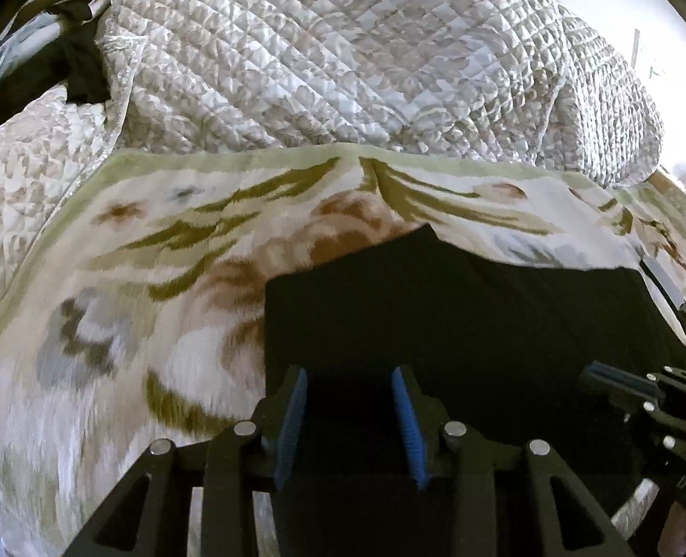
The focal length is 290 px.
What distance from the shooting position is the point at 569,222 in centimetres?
31.5

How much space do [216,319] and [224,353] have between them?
2.8 centimetres

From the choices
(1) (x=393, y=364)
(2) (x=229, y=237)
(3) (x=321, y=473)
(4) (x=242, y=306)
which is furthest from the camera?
(2) (x=229, y=237)

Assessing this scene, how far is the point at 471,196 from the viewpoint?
1.098ft

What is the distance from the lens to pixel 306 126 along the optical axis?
0.398m

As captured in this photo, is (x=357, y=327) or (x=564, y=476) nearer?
(x=564, y=476)

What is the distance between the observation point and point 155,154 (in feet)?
1.147

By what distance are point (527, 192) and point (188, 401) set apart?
0.473 meters

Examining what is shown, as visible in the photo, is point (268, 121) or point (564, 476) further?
point (268, 121)

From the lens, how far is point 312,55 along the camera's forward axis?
0.347m

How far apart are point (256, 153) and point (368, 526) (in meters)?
0.424

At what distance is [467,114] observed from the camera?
0.405 metres

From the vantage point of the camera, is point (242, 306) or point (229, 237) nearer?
point (242, 306)

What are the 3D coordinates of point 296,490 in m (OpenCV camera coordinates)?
(-0.018, 0.078, 0.086)

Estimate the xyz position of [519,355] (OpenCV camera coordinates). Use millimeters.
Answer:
(97, 41, 134)

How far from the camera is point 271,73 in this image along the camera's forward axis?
346 millimetres

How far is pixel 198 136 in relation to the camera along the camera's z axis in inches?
14.72

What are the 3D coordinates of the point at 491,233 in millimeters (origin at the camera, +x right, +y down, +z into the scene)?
(150, -47, 265)

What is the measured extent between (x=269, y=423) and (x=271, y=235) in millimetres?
183

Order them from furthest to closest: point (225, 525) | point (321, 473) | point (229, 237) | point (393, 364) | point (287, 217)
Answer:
point (287, 217), point (229, 237), point (393, 364), point (321, 473), point (225, 525)

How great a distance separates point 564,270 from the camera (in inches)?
8.45

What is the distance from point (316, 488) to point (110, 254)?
0.788ft

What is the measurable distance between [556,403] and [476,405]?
2.01 inches
